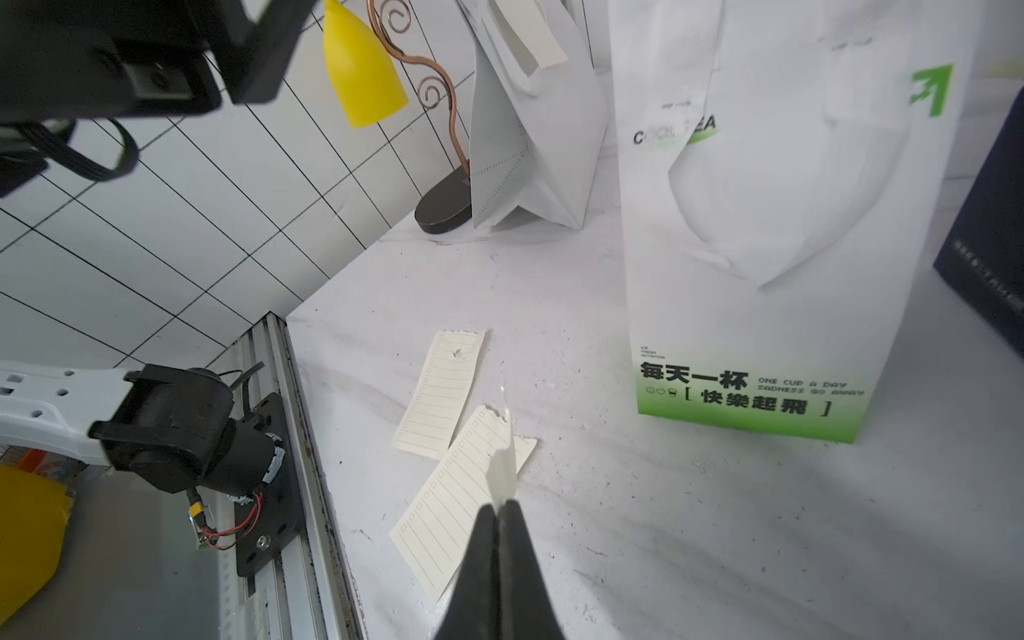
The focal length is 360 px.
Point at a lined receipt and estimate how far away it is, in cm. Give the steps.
Pixel: (428, 423)
Endpoints: (417, 452), (462, 331)
Size in pixels = √((462 - 417)² + (452 - 331)²) = 129 px
Actual size ≈ 12.7 cm
Distance = focal length · actual size / size in pixels = 360 · 12.7 / 129 = 35.4 cm
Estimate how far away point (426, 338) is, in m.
0.427
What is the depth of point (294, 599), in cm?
30.3
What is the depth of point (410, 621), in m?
0.260
